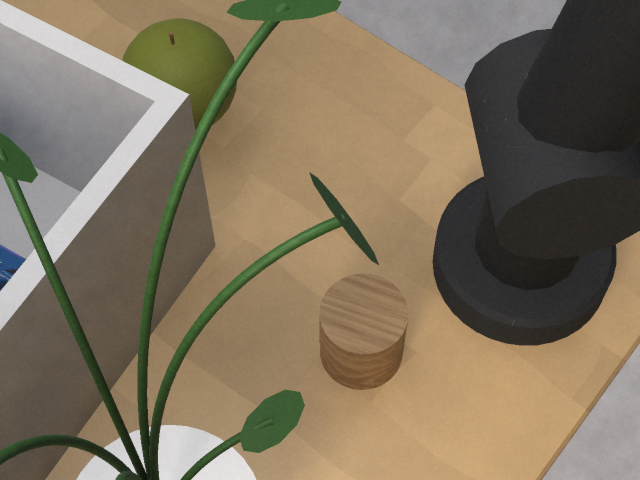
Prompt: Let me check the distance from the cylinder at <362, 331> to the spot at pixel <214, 409>.
1: 423 millimetres
2: 216 millimetres
3: 829 millimetres
4: 110 millimetres
Response: 4

Prompt: Tell me which of the spot at pixel <214, 409> and the spot at pixel <84, 213> sits nearer to the lens.
1: the spot at pixel <84, 213>
2: the spot at pixel <214, 409>
Response: 1

Prompt: Camera distance of the cylinder at <362, 331>?
1: 343 millimetres
2: 1317 millimetres
3: 672 millimetres
4: 175 millimetres
Response: 3

Prompt: What depth would a depth sensor at the camera report for the spot at pixel <601, 449>?
1: 1607 millimetres
2: 864 millimetres
3: 465 millimetres
4: 250 millimetres
Response: 1

Prompt: Which of these is closer to the viewer: the spot at pixel <77, 265> or the spot at pixel <547, 24>?
1: the spot at pixel <547, 24>
2: the spot at pixel <77, 265>
Response: 2

Prompt: In this image, is the spot at pixel <361, 341> over 1100 millimetres away from the camera?
1: No
2: Yes
Response: 1

